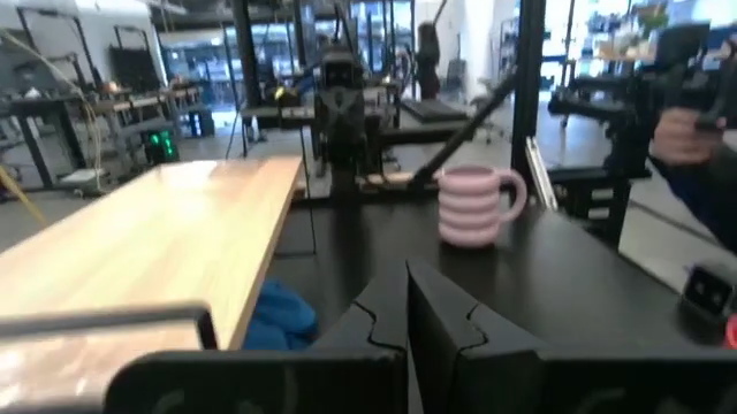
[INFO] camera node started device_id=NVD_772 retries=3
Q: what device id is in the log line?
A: NVD_772
Q: Does the spot at pixel (286, 267) lie farther from the camera than the spot at pixel (661, 74)?
A: no
Q: Give the depth of the lilac mug at (472, 206) relative to the camera.
A: about 51.4 centimetres
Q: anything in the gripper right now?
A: No, nothing
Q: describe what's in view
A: A closed black gripper points over a dark table with a pink mug, beside a light wooden surface, with robot arms and a cluttered workspace behind.
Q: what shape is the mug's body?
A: It's roughly cylindrical with bulging, stacked rounded rings.
